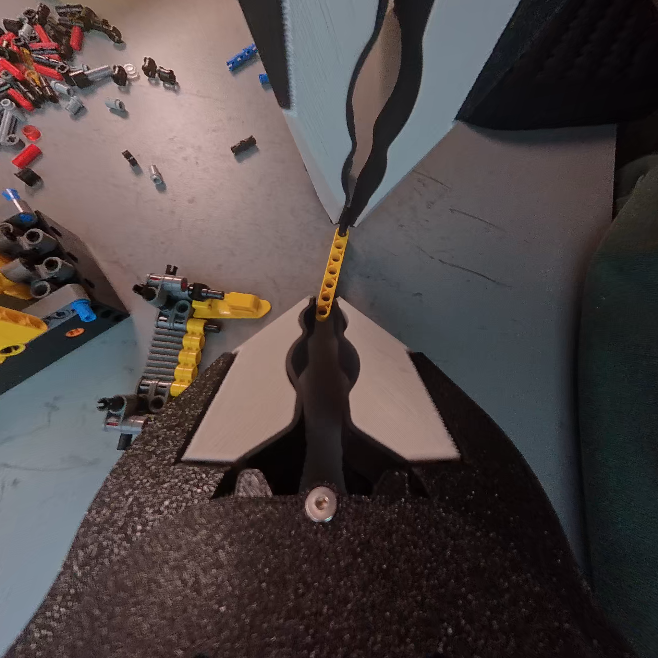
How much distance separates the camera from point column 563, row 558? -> 4.9 cm
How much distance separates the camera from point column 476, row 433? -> 7.0 cm
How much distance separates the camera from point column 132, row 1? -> 19.4 cm
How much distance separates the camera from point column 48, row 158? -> 16.3 cm
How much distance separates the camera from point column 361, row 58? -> 8.0 cm
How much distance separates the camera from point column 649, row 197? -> 15.0 cm
